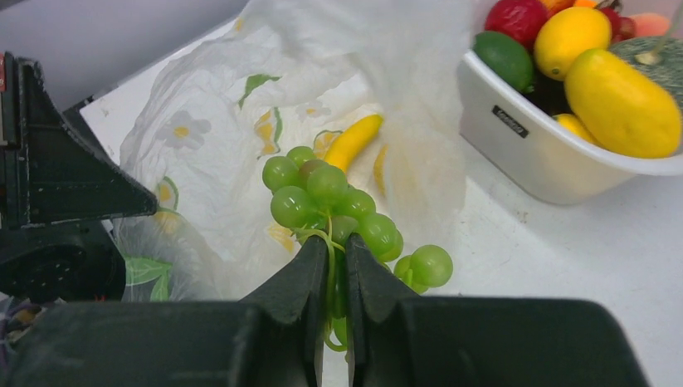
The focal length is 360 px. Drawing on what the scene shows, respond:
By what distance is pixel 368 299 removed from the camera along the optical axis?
0.257 feet

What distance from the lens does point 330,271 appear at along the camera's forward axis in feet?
0.415

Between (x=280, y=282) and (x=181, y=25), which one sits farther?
(x=181, y=25)

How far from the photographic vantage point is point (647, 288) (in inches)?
15.65

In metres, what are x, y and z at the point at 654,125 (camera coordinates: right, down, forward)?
(0.269, -0.058, 0.305)

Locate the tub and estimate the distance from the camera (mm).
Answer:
(533, 162), 391 mm

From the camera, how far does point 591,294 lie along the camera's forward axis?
1.302 ft

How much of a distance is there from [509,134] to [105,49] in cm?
56.9

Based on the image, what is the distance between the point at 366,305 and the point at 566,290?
16.44 inches

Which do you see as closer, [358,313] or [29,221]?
[358,313]

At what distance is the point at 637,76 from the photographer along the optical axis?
311 millimetres

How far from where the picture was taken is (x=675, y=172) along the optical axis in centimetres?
29.5

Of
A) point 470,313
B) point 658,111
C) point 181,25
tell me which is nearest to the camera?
point 470,313

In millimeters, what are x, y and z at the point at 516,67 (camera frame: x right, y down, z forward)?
(180, -129, 368)

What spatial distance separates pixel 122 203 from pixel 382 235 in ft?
0.667

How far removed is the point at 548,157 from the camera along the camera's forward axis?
36.4cm

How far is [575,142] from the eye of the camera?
313 mm

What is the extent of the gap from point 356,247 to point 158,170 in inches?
8.84
